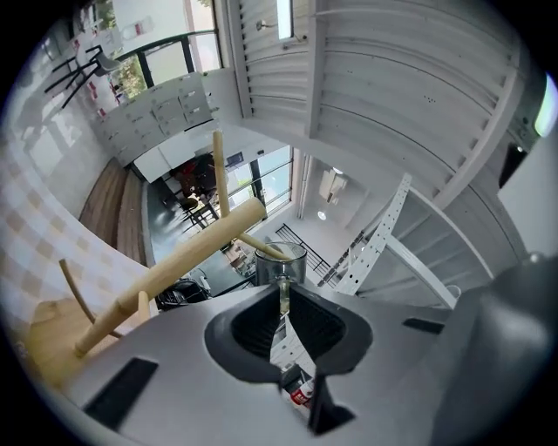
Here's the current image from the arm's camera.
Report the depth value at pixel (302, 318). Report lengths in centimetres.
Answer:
Around 8.4 cm
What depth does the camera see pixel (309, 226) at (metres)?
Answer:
Around 7.496 m
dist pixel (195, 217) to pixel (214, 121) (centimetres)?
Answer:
Around 221.3 cm
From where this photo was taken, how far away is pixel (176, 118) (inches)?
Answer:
Around 57.5 in
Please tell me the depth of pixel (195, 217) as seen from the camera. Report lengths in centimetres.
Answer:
Around 293.9 cm
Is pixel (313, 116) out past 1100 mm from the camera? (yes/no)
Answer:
Yes
